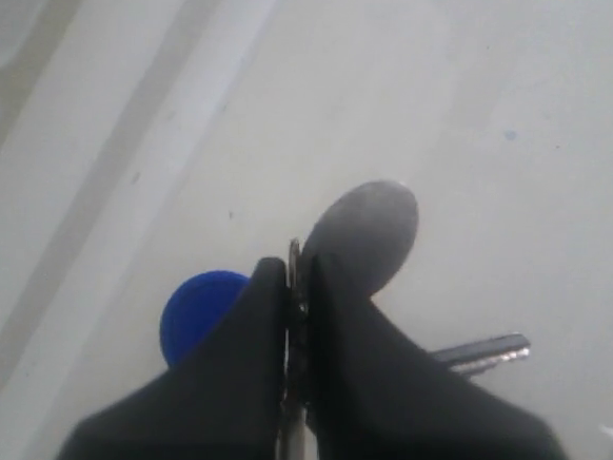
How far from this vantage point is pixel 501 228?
0.22 meters

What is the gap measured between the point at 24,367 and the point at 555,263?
235mm

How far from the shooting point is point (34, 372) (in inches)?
9.42

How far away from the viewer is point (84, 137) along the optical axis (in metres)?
0.24

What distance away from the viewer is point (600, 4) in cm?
21.8

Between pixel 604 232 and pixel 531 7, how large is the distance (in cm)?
9.9

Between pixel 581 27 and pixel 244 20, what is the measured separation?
0.15 m

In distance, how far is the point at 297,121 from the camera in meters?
0.23

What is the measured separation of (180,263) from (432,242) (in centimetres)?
11.1

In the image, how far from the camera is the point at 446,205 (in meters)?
0.22

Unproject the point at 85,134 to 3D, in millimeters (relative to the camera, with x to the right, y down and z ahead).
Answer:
(-106, -46, 245)

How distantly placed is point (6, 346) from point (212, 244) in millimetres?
107

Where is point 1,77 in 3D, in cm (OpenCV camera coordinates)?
(-15.2, -7.6, 25.4)

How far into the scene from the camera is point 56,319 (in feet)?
0.79

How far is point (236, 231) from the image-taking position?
0.761 feet

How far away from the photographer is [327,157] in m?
0.23

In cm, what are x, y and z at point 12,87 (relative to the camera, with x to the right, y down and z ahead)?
(-14.6, -7.1, 25.3)

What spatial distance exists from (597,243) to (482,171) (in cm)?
5.2
